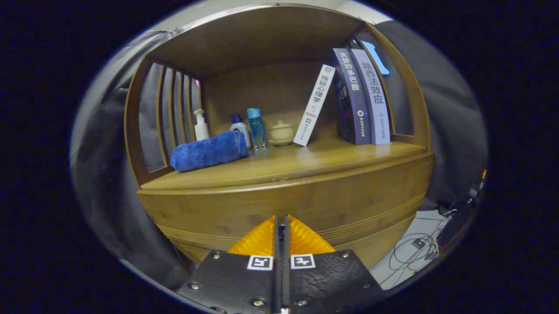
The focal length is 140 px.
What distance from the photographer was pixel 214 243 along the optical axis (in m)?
0.166

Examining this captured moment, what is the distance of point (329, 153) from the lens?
222 mm

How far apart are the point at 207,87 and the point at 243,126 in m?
0.272

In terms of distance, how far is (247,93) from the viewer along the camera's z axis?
456 millimetres

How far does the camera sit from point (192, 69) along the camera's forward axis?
31.1cm

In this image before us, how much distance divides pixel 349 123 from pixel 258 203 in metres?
0.283

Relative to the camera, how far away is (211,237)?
164 millimetres

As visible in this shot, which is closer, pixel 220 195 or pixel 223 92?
pixel 220 195

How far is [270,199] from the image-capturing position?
0.150 meters

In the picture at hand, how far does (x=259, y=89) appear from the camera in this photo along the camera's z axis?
1.484 feet

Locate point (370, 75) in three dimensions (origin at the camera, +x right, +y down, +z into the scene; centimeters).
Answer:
(17.4, -20.1, 19.2)

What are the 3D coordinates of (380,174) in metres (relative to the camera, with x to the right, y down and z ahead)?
(0.119, 0.017, 0.146)

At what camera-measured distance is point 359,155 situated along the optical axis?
7.21 inches

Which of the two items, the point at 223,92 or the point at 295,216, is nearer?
the point at 295,216

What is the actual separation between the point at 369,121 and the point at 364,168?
0.162m

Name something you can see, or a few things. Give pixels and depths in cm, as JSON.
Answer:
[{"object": "table", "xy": [280, 165], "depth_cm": 19.5}, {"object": "wooden drawer", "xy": [262, 205], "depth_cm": 15.1}]

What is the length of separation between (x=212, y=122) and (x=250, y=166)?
1.268ft

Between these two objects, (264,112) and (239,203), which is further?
(264,112)
